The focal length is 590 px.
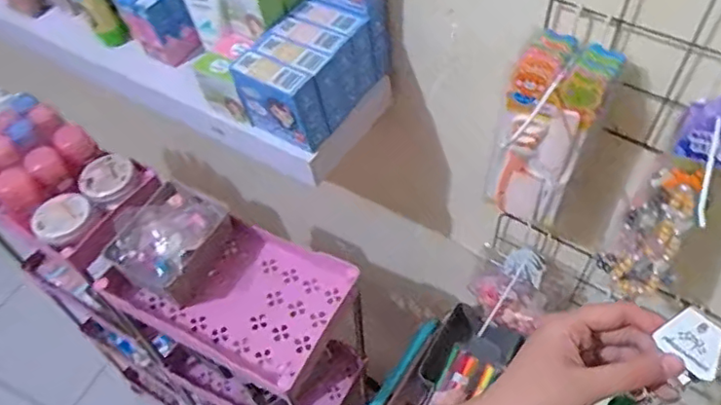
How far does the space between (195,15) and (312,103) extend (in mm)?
181

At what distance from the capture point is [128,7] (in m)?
0.652

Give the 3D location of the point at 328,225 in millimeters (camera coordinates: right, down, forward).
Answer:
(-56, 41, 1073)

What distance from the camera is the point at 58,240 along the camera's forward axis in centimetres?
80.7

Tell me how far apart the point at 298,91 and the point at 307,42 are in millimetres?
61

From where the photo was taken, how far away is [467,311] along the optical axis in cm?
89.9

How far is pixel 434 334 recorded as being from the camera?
2.919ft

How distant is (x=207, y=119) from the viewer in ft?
2.162

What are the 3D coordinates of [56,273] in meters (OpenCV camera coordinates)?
(-0.533, 0.124, 1.074)

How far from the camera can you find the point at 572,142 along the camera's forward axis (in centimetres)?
52.0

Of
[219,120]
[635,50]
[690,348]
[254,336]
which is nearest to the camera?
[690,348]

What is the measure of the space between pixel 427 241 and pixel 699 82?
582 mm

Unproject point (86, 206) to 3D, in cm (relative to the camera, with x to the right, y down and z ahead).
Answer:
(-37.1, 0.6, 82.7)

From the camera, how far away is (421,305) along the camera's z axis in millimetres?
1013

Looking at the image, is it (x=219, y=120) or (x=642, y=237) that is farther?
(x=219, y=120)

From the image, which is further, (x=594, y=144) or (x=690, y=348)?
(x=594, y=144)

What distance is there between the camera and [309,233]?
1.089m

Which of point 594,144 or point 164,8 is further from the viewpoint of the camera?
point 164,8

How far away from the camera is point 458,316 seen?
902 millimetres

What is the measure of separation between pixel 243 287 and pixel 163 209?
14.8cm

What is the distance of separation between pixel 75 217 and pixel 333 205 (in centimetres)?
41.4

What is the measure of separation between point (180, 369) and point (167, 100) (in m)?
0.526

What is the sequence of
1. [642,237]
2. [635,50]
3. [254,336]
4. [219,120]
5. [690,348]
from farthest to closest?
[254,336], [219,120], [642,237], [635,50], [690,348]
